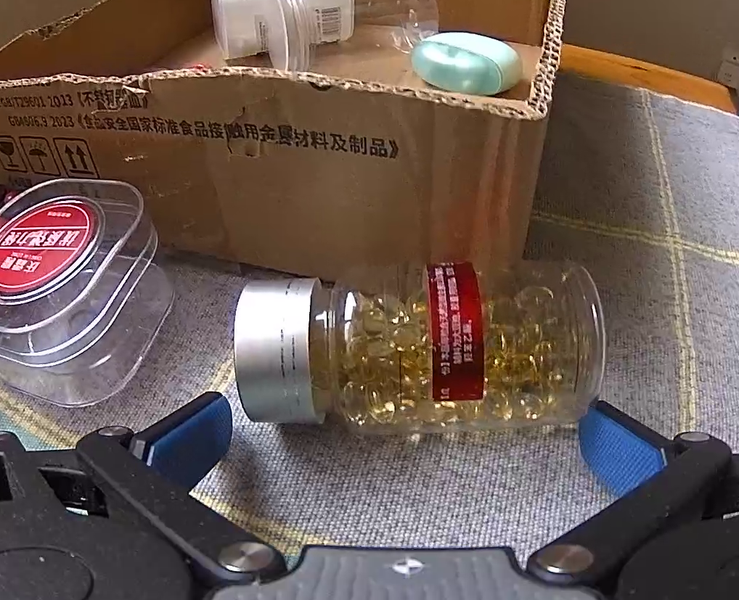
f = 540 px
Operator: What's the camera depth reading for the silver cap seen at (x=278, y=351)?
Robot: Somewhere near 11.8cm.
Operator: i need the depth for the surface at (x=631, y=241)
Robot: 20.6cm or so.
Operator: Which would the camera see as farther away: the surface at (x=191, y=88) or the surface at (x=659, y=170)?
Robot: The surface at (x=659, y=170) is the more distant one.
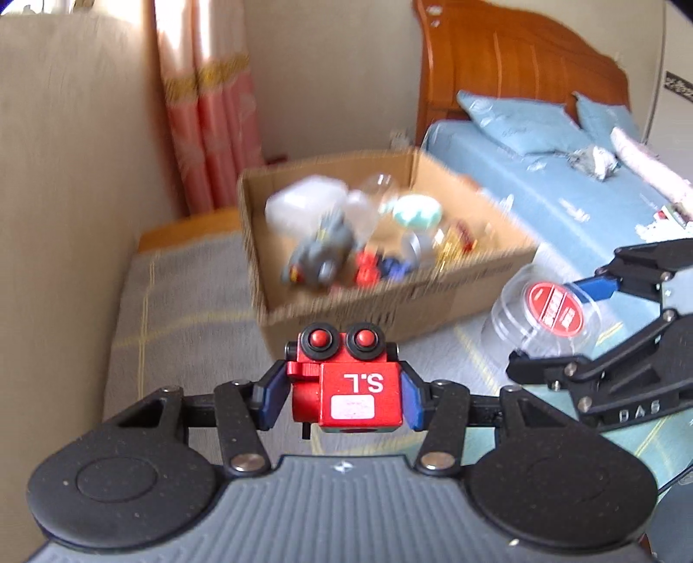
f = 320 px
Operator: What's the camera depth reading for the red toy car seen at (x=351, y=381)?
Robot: Somewhere near 12.3cm.
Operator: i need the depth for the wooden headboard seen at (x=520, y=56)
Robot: 103.0cm or so.
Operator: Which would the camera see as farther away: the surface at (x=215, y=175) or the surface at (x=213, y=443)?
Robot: The surface at (x=215, y=175) is the more distant one.
